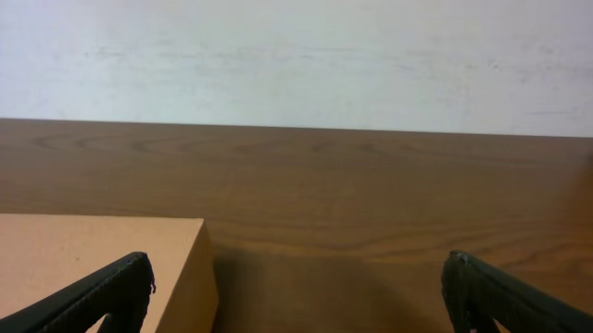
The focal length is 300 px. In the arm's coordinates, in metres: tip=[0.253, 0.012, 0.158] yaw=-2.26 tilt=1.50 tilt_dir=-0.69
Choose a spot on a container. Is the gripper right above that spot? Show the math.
Container: at (102, 254)
Where the gripper would land: below the picture
Error right in the picture ~ -0.130 m
Error up in the picture ~ 0.078 m
Picture right, in the arm's axes = (cos(yaw), sin(yaw)) = (cos(-2.26), sin(-2.26)) = (-0.636, -0.772)
Picture up, in the arm's axes = (-sin(yaw), cos(yaw)) = (0.772, -0.636)
Move = error right * picture right + error up * picture up = -0.130 * (-0.636, -0.772) + 0.078 * (0.772, -0.636) = (0.143, 0.051) m
Goal = tip + move = (0.253, 0.012) + (0.143, 0.051) = (0.396, 0.063) m
Distance to move = sqrt(0.143**2 + 0.051**2) = 0.152 m
Lined up (within 0.02 m)? 0.152 >= 0.02, so no
